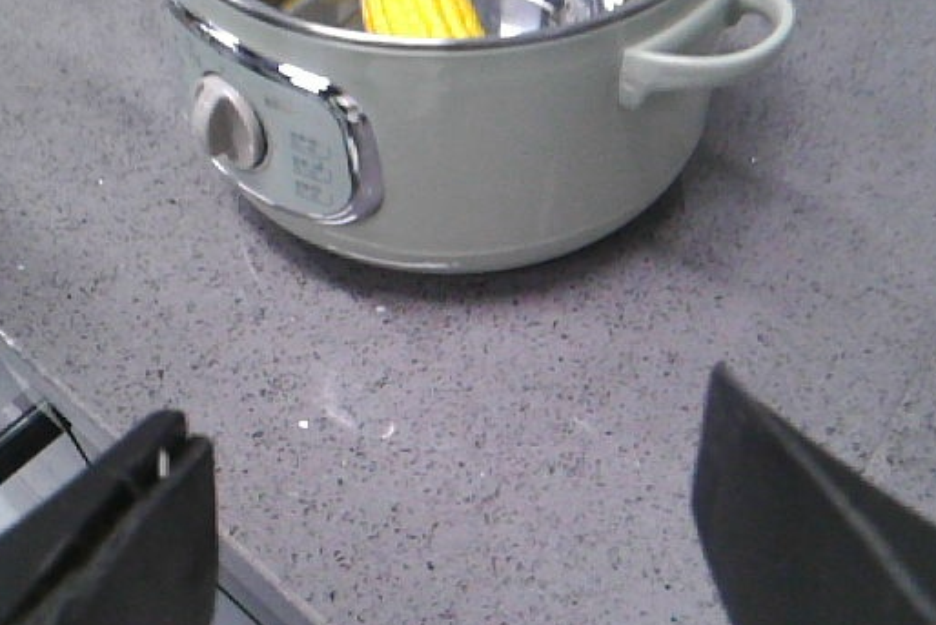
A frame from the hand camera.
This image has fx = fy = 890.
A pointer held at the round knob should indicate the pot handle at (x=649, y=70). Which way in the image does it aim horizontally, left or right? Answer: Right.
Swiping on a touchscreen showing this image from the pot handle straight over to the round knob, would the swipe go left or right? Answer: Left.
